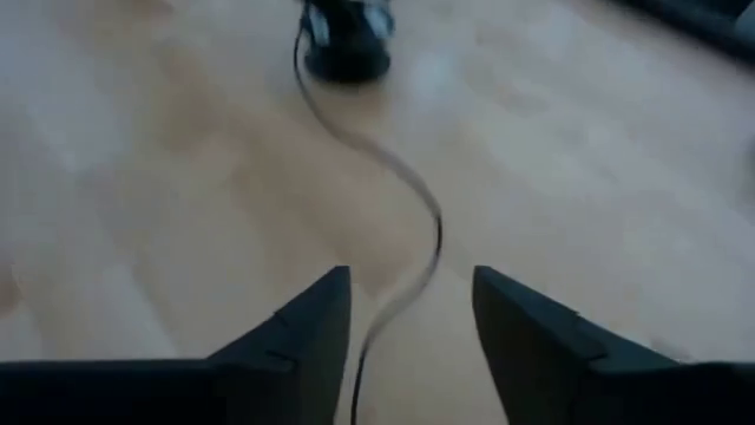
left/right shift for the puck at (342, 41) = 4cm to the left.
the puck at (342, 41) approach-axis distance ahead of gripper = 20cm.
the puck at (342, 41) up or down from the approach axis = Up.
